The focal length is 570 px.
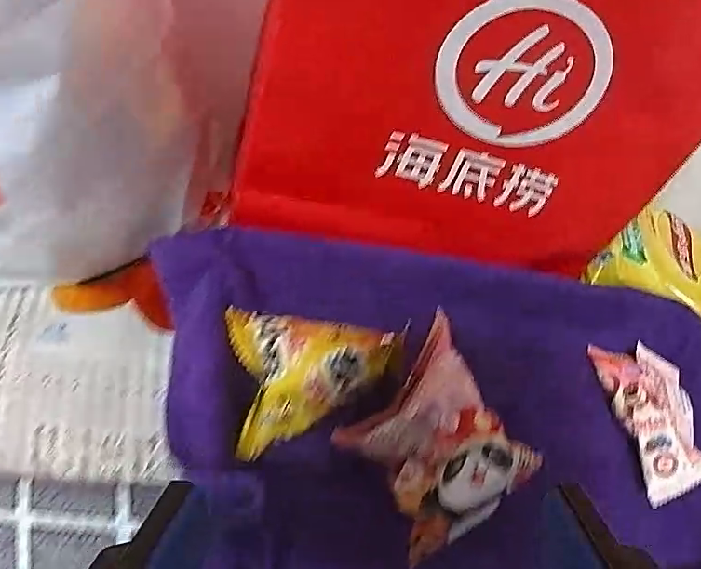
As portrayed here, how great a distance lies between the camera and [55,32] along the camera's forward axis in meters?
0.156

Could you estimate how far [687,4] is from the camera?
0.201 metres

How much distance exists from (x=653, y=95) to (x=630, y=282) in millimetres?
164

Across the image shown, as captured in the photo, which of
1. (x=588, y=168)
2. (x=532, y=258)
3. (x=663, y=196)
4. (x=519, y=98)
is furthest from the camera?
(x=663, y=196)

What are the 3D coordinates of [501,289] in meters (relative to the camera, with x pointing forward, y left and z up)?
(0.328, -0.088, -0.002)

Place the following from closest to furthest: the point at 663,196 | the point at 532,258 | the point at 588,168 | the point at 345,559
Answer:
1. the point at 345,559
2. the point at 588,168
3. the point at 532,258
4. the point at 663,196

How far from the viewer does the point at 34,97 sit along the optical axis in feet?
0.562

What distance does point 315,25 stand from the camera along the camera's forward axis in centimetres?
21.6

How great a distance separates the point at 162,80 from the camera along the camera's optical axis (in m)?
0.233

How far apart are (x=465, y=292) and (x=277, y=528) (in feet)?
0.556

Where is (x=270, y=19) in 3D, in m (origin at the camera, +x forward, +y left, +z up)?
(0.215, 0.033, 0.108)

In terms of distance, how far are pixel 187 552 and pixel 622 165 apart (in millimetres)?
279

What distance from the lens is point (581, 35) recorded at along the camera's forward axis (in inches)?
8.72

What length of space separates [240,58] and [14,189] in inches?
6.60

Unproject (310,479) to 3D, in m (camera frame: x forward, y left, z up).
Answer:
(0.244, 0.018, -0.086)

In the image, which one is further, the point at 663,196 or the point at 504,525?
the point at 663,196

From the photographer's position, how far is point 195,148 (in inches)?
11.09

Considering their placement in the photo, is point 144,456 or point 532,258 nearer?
point 144,456

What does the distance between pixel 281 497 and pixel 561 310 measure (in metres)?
0.211

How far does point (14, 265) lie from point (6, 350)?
0.135 feet

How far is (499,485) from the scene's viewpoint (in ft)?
0.739

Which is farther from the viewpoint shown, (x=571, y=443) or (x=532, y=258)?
(x=532, y=258)

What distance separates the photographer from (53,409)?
231 millimetres
